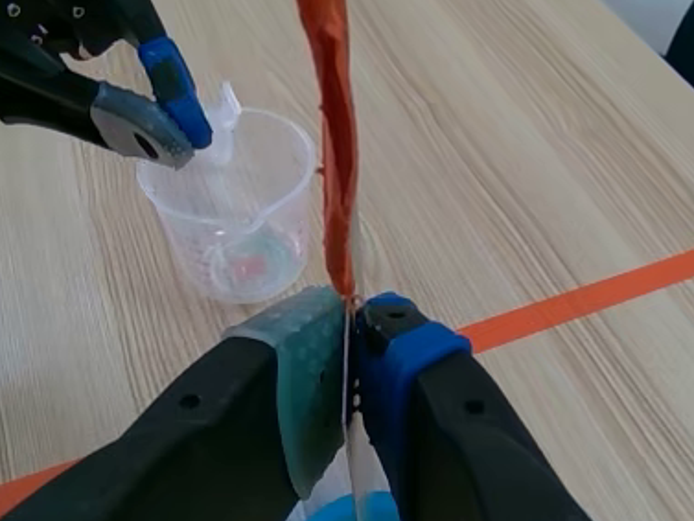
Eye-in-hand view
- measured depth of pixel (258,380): 0.094m
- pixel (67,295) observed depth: 0.458m
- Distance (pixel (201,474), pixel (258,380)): 0.016m
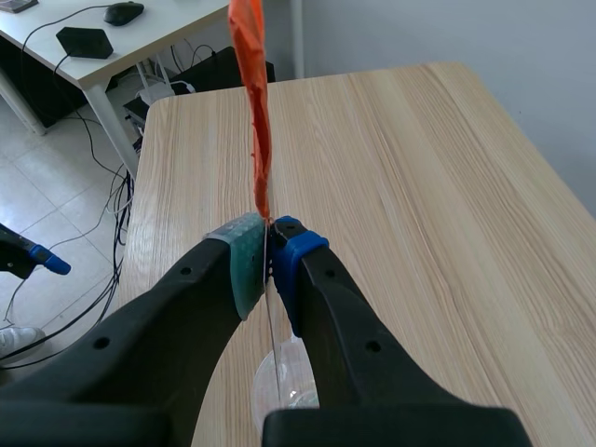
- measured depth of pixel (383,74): 0.670m
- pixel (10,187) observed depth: 1.557m
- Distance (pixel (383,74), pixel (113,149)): 1.432m
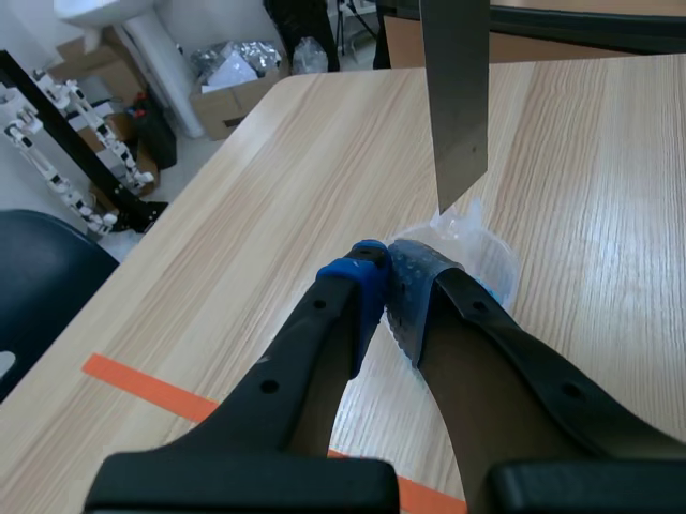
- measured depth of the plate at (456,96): 0.185m
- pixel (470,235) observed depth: 0.285m
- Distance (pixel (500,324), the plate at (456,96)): 0.140m
